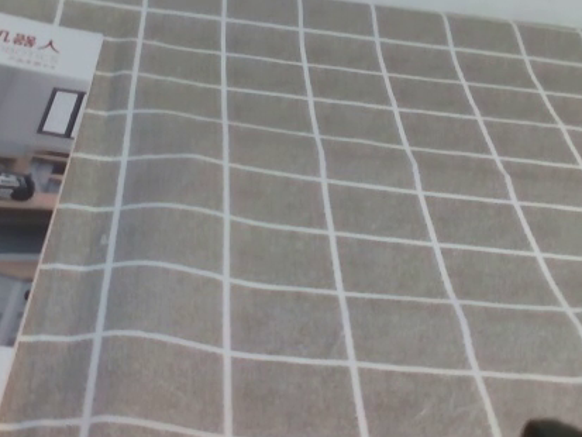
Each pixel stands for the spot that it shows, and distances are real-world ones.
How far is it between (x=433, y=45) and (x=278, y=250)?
0.768ft

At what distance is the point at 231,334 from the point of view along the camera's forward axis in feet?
1.089

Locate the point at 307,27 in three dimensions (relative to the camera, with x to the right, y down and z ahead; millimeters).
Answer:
(10, -118, 537)

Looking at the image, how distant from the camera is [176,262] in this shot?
35.5 cm

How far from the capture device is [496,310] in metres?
0.376

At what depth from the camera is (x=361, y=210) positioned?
16.14 inches

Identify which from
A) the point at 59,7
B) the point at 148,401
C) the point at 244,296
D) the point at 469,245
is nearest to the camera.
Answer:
the point at 148,401

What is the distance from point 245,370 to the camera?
320mm

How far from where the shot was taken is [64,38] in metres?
0.468

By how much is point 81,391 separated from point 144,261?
0.235 feet

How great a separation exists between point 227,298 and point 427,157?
160 millimetres

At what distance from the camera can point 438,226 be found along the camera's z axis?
0.413 metres

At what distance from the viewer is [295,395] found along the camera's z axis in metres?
0.316

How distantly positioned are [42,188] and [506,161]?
0.801 feet

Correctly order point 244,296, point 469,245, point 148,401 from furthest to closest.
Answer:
1. point 469,245
2. point 244,296
3. point 148,401

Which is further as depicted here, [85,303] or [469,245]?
[469,245]

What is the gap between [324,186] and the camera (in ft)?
1.372

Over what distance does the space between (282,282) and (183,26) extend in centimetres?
21.1

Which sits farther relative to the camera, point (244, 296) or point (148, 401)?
point (244, 296)

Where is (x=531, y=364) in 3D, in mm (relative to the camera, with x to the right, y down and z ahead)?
(98, 60, 356)

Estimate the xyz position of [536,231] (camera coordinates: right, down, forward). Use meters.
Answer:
(0.119, 0.007, 0.426)

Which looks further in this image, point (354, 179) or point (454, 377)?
point (354, 179)

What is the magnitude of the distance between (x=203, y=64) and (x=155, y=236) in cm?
14.8
